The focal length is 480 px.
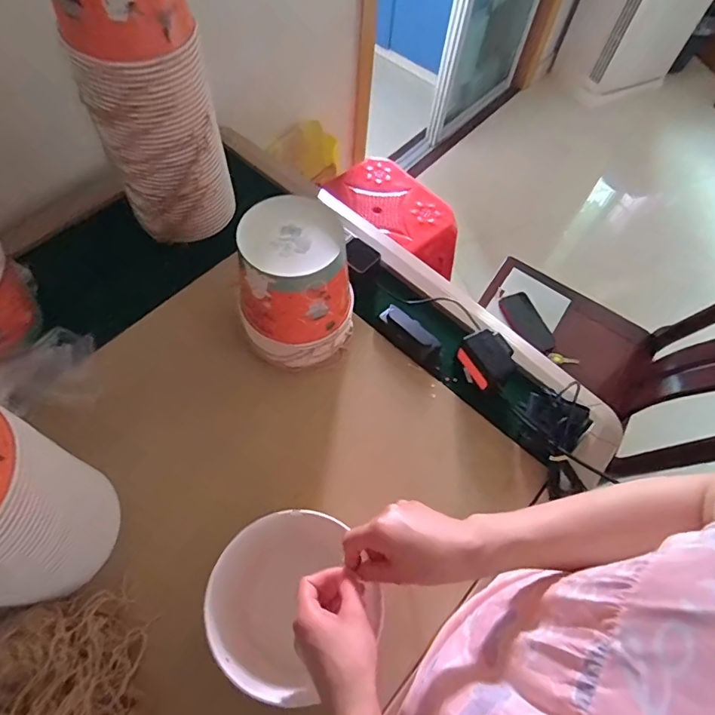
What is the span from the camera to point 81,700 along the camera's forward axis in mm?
458

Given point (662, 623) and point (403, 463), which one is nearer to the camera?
point (662, 623)

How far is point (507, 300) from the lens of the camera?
1186 millimetres

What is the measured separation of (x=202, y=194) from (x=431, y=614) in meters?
0.676

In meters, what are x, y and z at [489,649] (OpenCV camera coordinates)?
(0.113, 0.250, 0.411)

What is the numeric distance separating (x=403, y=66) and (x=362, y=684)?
96.05 inches

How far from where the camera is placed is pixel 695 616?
256 mm

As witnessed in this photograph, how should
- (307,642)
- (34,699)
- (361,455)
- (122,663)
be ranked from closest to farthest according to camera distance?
(307,642) → (34,699) → (122,663) → (361,455)

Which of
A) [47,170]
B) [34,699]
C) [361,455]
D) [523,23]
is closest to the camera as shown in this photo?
[34,699]

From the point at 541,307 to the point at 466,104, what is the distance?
4.565 ft

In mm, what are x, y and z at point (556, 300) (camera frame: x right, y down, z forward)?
(494, -142, 1195)

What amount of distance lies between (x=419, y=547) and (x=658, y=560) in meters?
0.180

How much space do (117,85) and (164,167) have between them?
12.2cm

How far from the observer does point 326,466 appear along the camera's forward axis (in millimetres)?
629

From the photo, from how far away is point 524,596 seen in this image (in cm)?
42.8

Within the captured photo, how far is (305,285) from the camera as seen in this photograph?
1.871ft

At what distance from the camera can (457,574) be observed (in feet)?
1.336

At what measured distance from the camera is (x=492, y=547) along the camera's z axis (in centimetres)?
40.7

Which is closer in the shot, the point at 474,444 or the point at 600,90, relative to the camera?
the point at 474,444

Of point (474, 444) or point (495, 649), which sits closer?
point (495, 649)

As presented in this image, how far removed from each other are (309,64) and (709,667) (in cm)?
134.1

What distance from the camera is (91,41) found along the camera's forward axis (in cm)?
53.9

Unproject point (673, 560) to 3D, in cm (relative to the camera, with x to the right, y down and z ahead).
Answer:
(19.2, 12.4, 29.2)
